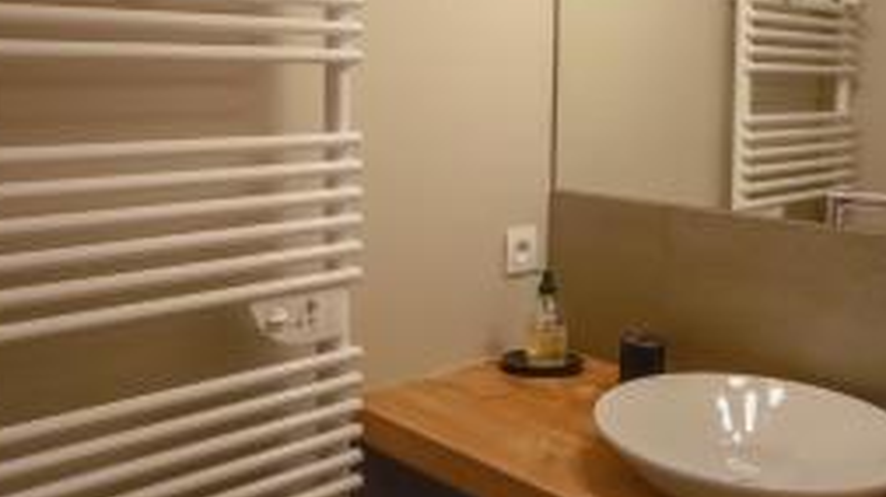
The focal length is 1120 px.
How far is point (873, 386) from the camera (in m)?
1.439
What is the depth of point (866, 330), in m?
1.444
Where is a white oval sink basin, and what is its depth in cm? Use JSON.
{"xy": [758, 446], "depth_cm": 139.7}
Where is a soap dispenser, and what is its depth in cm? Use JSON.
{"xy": [544, 337], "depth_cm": 171.8}
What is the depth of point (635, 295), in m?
1.721
